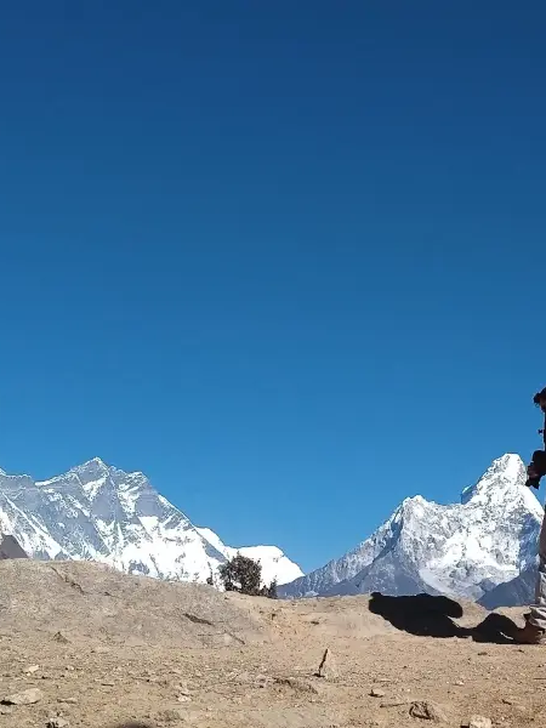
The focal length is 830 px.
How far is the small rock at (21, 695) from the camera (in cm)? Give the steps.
Edges: (0, 702), (42, 693)
Actual size ≈ 27.5 cm
Size in the image = √((42 − 0)² + (702 − 693)²) = 43 px
Depth = focal length × actual size ÷ size in the image = 830 × 27.5 ÷ 43 = 530.8 cm
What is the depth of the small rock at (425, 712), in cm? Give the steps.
Edges: (408, 708), (446, 717)
Actual size ≈ 25.3 cm
Size in the image = √((446 − 408)² + (717 − 708)²) = 39 px
Depth = focal length × actual size ÷ size in the image = 830 × 25.3 ÷ 39 = 538.4 cm
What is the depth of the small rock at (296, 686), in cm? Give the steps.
Edges: (274, 678), (318, 689)
Actual size ≈ 32.9 cm
Size in the image = √((318 − 274)² + (689 − 678)²) = 45 px
Depth = focal length × actual size ÷ size in the image = 830 × 32.9 ÷ 45 = 606.8 cm
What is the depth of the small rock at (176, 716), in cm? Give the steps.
Edges: (161, 716), (196, 716)
Actual size ≈ 21.1 cm
Size in the image = 196 − 161 = 35 px
Depth = focal length × actual size ÷ size in the image = 830 × 21.1 ÷ 35 = 500.4 cm
